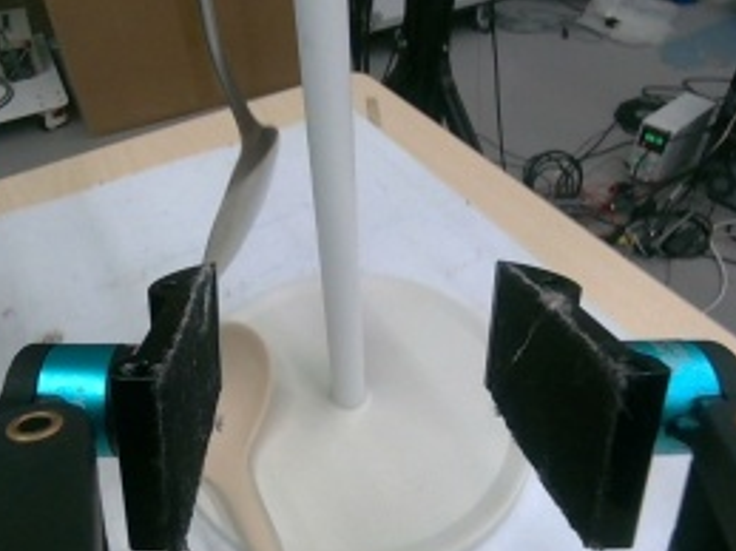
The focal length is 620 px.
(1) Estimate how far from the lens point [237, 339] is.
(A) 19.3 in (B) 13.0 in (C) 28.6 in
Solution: (B) 13.0 in
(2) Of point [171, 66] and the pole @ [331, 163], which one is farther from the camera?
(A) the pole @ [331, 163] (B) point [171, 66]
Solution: (B) point [171, 66]
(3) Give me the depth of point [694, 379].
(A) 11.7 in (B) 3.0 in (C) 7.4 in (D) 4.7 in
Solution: (B) 3.0 in
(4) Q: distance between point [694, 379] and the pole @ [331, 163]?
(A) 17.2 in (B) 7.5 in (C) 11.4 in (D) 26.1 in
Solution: (B) 7.5 in
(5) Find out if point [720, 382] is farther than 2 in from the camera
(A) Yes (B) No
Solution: (A) Yes
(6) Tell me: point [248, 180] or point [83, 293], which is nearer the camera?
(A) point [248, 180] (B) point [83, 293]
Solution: (A) point [248, 180]
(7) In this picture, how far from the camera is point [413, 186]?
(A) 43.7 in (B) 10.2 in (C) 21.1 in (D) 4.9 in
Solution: (C) 21.1 in
